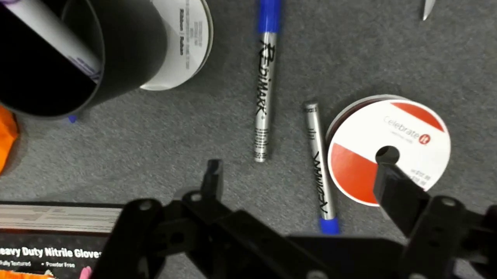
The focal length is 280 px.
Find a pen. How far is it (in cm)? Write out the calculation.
Position in the image: (54, 38)
Opposite edges: (47, 42), (64, 23)
Apparent size = sqrt((64 - 47)^2 + (42 - 23)^2) = 25 px
Real size: about 1.4 cm
Depth = focal length * real size / apparent size = 280 * 1.4 / 25 = 15.7 cm
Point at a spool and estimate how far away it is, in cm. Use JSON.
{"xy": [190, 42], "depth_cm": 23.5}
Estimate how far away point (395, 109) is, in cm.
23.9
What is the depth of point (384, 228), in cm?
31.2
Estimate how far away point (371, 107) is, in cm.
24.1
